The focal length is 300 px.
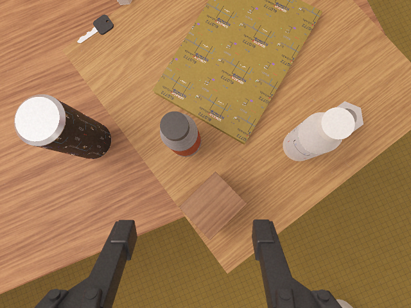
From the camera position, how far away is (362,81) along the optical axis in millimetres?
416

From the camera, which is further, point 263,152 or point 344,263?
point 344,263

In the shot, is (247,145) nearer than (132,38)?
Yes

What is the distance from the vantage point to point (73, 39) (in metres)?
0.45

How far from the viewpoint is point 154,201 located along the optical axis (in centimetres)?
41.2

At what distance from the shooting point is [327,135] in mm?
273

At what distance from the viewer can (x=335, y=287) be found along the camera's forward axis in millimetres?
974

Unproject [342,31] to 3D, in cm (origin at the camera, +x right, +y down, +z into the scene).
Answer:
(19.6, -17.5, 42.7)

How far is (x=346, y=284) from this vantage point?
97.3cm

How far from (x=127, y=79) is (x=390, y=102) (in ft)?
1.22

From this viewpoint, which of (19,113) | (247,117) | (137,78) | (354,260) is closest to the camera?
(19,113)

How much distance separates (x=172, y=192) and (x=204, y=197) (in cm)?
9.1

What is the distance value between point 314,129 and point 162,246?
83.8cm

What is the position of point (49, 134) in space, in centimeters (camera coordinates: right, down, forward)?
(-15.3, -1.9, 29.1)

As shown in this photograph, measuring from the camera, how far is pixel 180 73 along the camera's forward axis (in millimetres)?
419

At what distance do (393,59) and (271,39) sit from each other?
17.3 centimetres

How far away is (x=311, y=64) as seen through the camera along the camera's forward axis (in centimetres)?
42.3
